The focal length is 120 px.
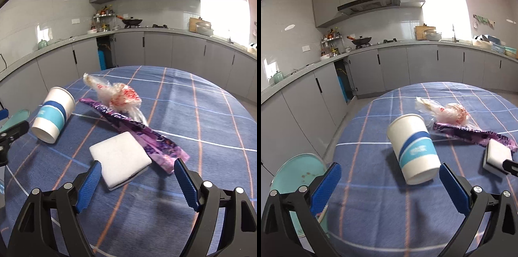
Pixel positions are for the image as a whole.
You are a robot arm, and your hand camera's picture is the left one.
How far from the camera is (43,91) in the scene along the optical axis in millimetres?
775

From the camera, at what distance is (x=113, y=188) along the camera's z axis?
0.132 meters

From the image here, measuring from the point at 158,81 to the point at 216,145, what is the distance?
0.235 m

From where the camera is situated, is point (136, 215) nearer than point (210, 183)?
No

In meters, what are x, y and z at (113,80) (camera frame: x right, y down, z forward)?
(-0.046, -0.143, 0.343)

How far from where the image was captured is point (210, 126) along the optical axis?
0.187 m

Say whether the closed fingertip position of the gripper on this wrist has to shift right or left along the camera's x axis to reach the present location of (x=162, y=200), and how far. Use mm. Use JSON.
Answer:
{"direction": "right", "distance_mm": 28}

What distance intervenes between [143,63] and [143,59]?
57mm

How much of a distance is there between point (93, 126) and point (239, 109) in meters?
0.339

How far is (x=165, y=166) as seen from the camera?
0.427 ft

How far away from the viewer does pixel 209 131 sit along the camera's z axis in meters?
0.179

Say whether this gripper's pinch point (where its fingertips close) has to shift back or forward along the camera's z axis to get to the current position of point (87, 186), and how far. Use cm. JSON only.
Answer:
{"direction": "back", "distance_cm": 4.8}

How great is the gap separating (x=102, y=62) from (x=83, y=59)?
517 mm

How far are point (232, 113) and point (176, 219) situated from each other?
24.8 centimetres

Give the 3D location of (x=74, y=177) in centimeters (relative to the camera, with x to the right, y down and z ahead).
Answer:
(-7.5, 6.7, 14.8)

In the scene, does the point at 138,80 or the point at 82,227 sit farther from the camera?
the point at 138,80

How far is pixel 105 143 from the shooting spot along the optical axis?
0.497 ft

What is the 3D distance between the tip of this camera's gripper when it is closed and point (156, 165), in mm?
36

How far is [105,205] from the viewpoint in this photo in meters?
0.120

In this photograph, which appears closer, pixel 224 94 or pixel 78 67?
pixel 224 94

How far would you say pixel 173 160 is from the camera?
139mm

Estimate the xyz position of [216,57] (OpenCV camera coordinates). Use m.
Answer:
(1.121, -0.940, 1.066)

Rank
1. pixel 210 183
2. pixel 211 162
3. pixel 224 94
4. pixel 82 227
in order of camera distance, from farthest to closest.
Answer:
pixel 224 94, pixel 211 162, pixel 82 227, pixel 210 183

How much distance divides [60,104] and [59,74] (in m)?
0.949

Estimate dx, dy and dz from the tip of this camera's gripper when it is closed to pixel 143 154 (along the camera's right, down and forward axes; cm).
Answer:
(0.7, -0.9, 0.8)

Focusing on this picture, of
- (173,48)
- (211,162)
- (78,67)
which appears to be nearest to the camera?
(211,162)

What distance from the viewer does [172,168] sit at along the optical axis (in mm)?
126
